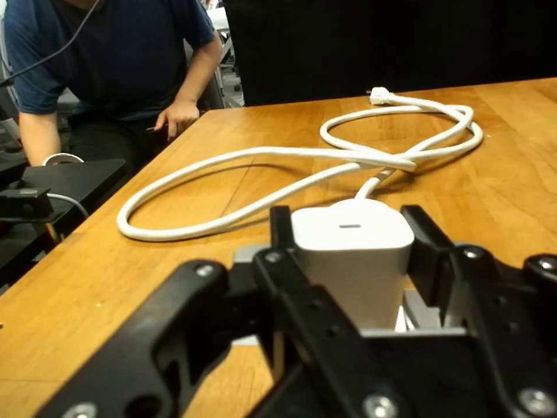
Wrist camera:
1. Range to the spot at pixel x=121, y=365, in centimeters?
8.1 centimeters.
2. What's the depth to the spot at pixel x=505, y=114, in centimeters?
57.0 centimeters.
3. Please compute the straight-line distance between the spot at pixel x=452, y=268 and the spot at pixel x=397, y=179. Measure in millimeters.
318 millimeters.
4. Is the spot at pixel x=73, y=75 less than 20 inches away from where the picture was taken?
No.
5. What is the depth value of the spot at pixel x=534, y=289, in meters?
0.113 meters.
